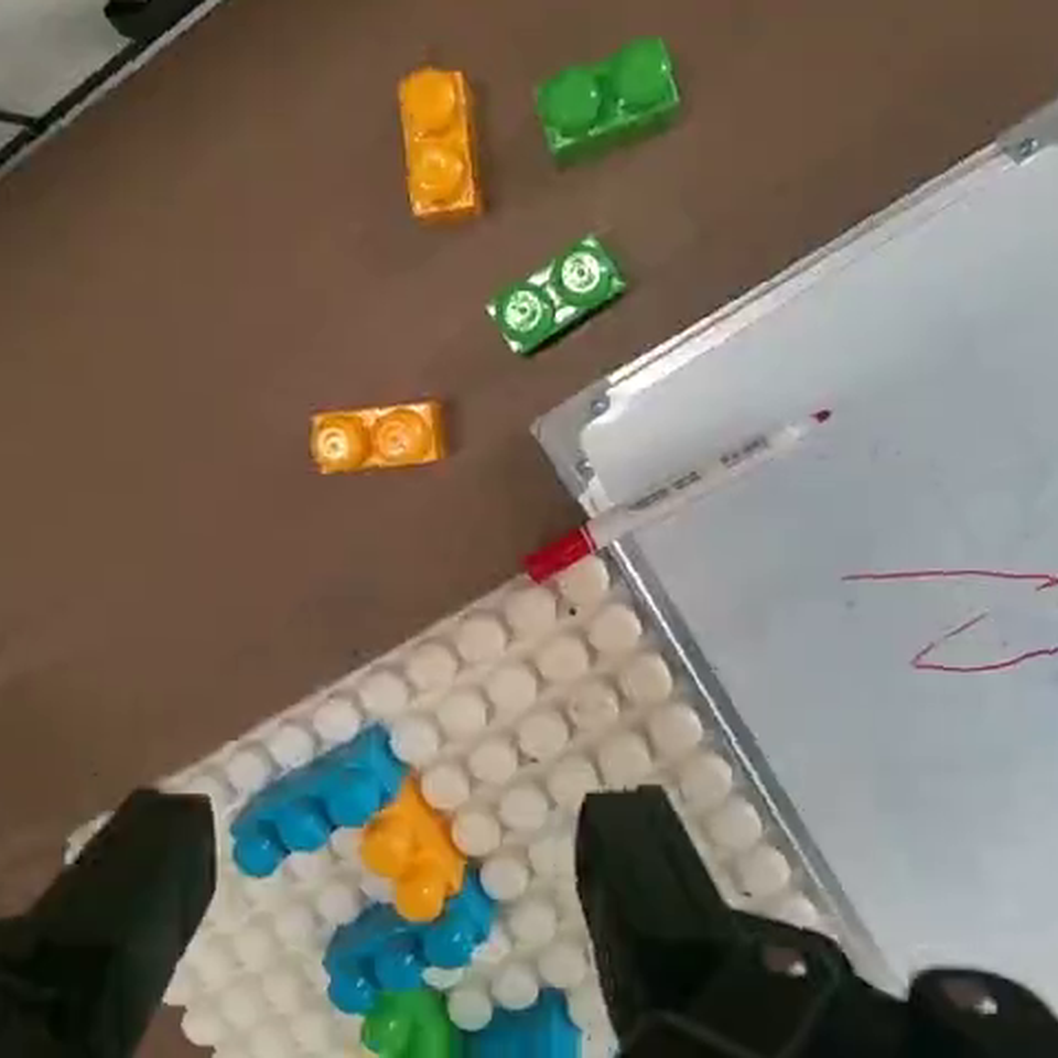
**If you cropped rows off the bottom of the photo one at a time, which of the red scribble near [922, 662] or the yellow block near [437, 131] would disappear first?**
the red scribble

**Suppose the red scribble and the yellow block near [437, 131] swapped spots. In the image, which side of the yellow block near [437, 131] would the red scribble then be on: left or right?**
left

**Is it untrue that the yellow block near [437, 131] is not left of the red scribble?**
yes

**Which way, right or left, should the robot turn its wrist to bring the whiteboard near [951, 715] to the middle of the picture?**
right

